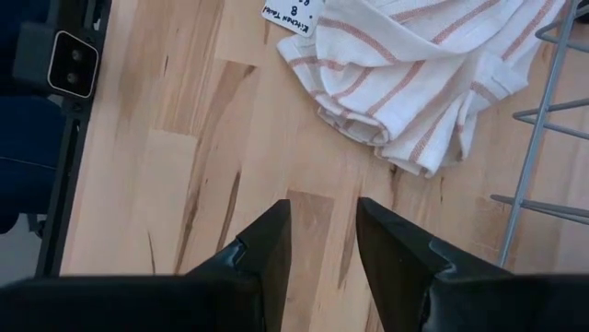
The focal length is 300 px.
In this image, the depth of the point at <378, 28> is roughly 22.7 centimetres.
In this image, the depth of the point at <479, 38> is roughly 24.1 centimetres.
In this image, the depth of the point at <433, 98> is roughly 23.7 centimetres.
In this image, the depth of the point at <81, 139> is roughly 26.3 centimetres.
In this image, the depth of the point at <101, 259> is roughly 26.4 centimetres.
In this image, the depth of the point at <396, 193> is roughly 27.5 centimetres.
